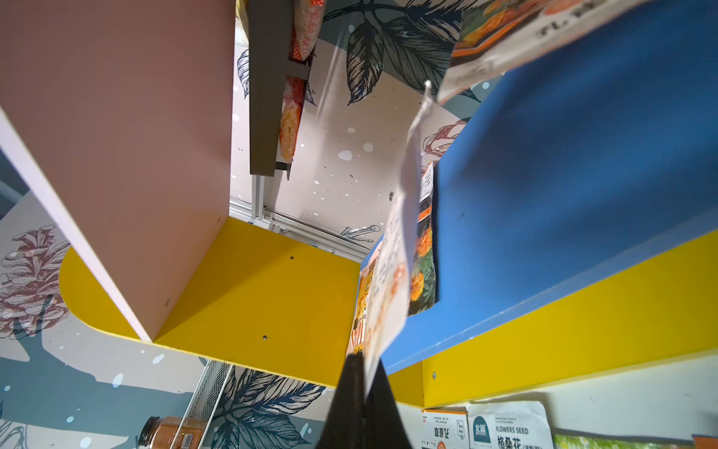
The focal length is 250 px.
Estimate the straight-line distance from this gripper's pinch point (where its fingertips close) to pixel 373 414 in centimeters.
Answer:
3.0

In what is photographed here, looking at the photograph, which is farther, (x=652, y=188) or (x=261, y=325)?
(x=261, y=325)

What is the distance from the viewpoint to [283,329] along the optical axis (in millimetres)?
372

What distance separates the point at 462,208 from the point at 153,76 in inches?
9.87

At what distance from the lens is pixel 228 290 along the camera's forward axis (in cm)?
37.1

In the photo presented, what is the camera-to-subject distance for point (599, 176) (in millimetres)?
129

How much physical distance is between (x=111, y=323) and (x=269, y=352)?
18.6cm

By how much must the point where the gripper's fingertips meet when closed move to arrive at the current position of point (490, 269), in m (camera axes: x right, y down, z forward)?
(0.092, -0.019, 0.083)

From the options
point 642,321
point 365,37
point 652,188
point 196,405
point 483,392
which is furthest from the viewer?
point 196,405

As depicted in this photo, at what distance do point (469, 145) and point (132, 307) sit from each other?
1.156 ft

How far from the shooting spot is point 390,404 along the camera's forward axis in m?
0.067

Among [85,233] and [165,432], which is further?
[165,432]

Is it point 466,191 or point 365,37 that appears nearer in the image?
point 466,191

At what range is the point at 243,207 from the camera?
2.589 feet

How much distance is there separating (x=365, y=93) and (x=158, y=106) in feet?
1.131

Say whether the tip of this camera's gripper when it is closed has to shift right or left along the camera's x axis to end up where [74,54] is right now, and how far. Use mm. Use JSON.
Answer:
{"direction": "left", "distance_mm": 127}

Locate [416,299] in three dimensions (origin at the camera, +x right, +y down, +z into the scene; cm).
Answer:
(5.5, 7.1, 24.9)

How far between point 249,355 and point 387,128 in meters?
0.426

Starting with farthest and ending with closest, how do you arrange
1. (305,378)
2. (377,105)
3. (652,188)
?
(377,105) → (305,378) → (652,188)

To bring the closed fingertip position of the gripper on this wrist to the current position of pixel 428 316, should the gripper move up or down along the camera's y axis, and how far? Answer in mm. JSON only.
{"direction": "down", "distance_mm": 29}

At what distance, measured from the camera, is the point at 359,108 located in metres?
0.478

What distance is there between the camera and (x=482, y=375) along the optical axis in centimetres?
31.4

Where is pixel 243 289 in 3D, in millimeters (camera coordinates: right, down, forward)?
(-177, 95, 380)

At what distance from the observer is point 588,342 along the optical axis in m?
0.225

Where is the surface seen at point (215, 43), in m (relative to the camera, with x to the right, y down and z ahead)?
(-0.128, -0.146, 0.222)

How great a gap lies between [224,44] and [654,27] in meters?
0.305

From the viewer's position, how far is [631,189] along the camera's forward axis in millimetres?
115
